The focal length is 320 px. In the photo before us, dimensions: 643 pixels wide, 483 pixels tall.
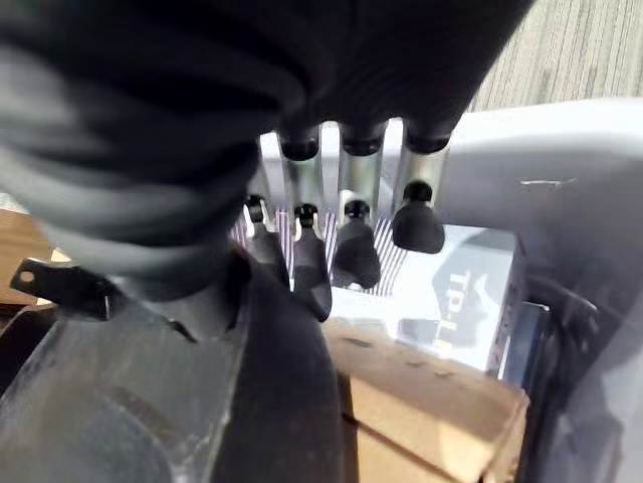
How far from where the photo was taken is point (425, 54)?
0.211ft

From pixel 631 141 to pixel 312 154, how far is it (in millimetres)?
129

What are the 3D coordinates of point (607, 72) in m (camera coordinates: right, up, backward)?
(0.485, 0.295, -0.501)

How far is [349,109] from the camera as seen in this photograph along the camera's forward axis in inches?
3.24

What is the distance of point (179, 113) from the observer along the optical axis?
0.049 meters

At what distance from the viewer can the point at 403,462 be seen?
0.292ft

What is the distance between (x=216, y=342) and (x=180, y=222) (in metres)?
0.039

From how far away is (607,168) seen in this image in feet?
0.448

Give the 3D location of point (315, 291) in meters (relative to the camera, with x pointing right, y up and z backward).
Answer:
(0.004, -0.012, -0.110)

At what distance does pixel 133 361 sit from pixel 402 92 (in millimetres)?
120

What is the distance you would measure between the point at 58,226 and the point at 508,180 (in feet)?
0.629

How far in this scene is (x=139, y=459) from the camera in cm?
8.9

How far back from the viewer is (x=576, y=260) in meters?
0.196

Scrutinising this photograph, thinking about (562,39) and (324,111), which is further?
(562,39)

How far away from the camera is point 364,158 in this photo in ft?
0.366

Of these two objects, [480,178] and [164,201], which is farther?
[480,178]

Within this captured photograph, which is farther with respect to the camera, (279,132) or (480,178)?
(480,178)

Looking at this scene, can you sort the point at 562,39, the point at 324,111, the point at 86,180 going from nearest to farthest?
1. the point at 86,180
2. the point at 324,111
3. the point at 562,39

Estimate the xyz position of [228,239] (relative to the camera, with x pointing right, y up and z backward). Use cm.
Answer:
(-2.0, 0.4, -8.2)

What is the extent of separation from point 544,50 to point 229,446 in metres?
0.769

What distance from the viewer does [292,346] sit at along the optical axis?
0.307 feet

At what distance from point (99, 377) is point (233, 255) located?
81 mm

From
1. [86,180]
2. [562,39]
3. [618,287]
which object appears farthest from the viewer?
[562,39]
